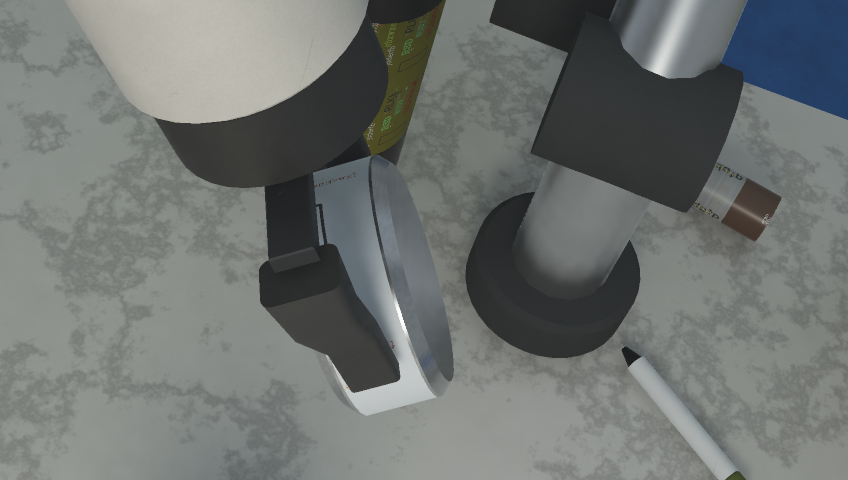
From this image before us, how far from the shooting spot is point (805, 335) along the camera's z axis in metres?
0.807

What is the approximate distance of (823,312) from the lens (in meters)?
0.820

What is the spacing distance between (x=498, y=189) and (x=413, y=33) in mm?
165

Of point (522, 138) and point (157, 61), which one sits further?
point (522, 138)

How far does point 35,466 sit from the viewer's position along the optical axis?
666 millimetres

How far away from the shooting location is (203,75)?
324 millimetres

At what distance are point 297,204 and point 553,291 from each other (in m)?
0.400

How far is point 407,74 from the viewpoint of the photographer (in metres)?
0.717

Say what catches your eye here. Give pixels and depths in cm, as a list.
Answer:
- battery (737,201): 81.8 cm

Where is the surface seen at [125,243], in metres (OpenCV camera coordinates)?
(-0.170, 0.002, 0.749)

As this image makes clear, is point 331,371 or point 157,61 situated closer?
point 157,61

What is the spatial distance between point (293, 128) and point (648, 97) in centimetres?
30.5

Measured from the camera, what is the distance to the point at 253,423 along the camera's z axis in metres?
0.703

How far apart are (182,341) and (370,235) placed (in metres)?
0.339

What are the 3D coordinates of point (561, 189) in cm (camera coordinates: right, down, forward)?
(7.1, -2.6, 68.0)

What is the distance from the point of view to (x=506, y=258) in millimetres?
752

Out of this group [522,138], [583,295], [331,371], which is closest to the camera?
[331,371]

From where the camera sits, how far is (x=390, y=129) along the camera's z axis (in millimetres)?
755
